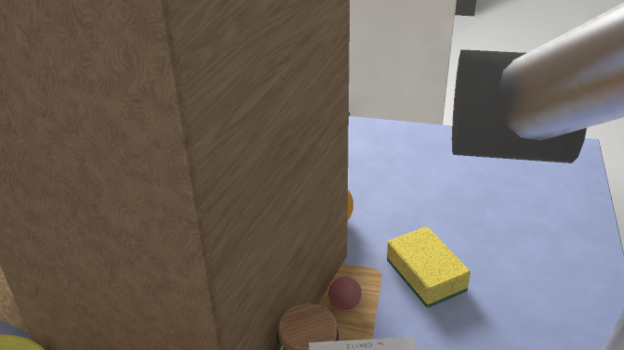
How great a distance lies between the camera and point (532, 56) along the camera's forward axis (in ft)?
1.366

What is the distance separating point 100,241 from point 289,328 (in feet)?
0.748

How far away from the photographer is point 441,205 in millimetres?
1039

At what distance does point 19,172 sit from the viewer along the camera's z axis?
2.022 ft

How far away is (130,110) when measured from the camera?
50.4 cm

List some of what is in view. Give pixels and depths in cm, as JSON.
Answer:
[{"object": "ball", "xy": [345, 292], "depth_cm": 85.3}, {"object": "sponge", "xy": [428, 266], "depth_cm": 88.7}, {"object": "jar", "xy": [295, 344], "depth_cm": 72.0}]

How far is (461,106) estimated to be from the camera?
45.0 cm

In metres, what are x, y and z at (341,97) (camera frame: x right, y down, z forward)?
(0.034, -0.088, 0.778)

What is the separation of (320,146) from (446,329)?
0.291 m

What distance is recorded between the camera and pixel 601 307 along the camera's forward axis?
874 millimetres

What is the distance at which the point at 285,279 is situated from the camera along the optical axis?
75.6 centimetres

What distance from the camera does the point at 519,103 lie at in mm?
425

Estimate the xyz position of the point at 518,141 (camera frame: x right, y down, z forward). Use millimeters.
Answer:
(138, -22, 456)
